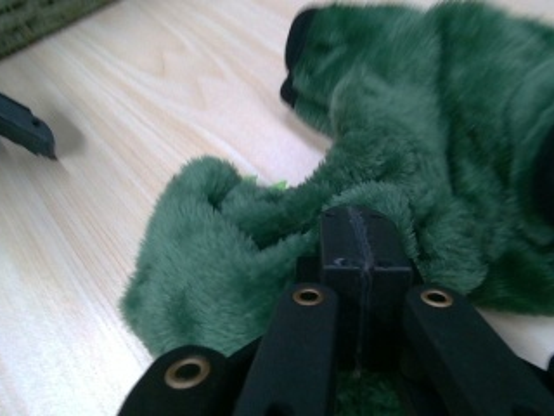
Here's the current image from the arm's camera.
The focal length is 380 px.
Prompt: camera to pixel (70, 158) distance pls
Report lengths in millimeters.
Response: Maybe 202 mm.

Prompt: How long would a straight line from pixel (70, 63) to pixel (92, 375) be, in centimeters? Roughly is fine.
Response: About 19 cm.

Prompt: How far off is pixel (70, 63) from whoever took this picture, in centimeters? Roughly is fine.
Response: 24 cm from the camera.

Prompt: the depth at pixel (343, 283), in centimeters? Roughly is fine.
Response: About 8 cm from the camera.

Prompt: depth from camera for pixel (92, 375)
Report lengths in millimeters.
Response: The camera is 143 mm from pixel (92, 375).

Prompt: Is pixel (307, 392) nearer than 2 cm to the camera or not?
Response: No

